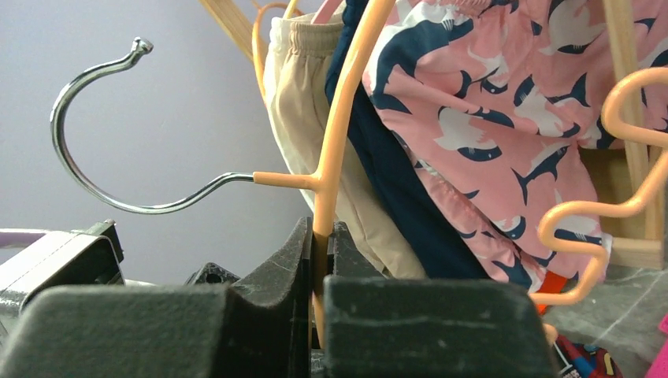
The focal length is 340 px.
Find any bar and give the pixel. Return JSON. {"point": [339, 134]}
